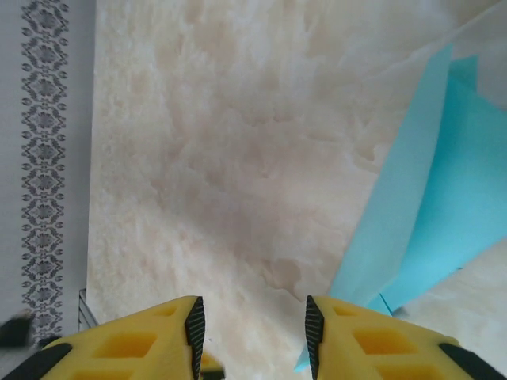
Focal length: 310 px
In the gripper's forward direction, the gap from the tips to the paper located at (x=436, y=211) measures 6.7 centimeters.
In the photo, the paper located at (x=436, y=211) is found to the right of the gripper.
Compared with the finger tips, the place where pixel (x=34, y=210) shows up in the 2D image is higher.
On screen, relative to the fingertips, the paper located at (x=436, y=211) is higher.
